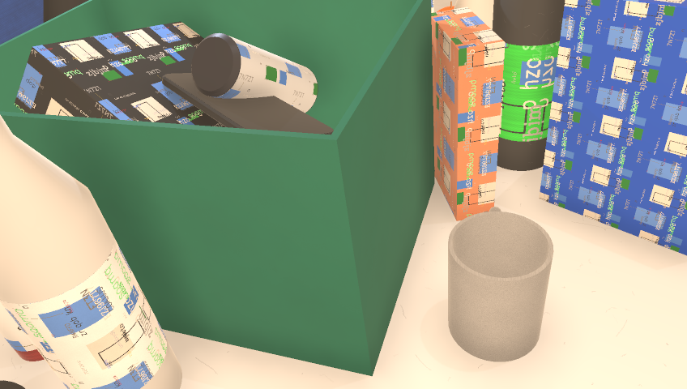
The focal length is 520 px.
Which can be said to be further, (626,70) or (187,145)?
(626,70)

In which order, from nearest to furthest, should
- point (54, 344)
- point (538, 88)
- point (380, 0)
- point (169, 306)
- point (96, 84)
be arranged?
point (54, 344) → point (96, 84) → point (169, 306) → point (380, 0) → point (538, 88)

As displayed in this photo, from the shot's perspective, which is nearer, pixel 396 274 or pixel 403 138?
pixel 403 138

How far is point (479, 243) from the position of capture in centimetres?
43.1

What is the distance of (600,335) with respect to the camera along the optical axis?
42.0cm

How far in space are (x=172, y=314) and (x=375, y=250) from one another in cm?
19.7

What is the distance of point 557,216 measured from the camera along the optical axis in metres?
0.536

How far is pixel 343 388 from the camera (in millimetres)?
411

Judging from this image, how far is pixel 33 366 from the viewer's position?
1.525 ft

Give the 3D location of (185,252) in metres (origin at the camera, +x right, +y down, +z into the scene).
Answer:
(-0.118, 0.043, 0.394)

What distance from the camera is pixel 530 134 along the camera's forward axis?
57.3 cm

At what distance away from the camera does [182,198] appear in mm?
356

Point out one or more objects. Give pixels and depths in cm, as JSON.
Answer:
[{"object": "can", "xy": [250, 73], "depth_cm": 44.1}, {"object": "mug", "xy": [497, 303], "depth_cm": 37.2}, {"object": "box", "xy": [466, 109], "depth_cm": 47.0}]

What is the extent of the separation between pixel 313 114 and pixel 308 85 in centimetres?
7.6

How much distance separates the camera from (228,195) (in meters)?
0.339

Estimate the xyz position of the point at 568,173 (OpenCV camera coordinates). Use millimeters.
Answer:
(222, -21, 518)

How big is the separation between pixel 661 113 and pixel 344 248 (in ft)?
0.955

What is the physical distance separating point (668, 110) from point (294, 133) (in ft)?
1.038
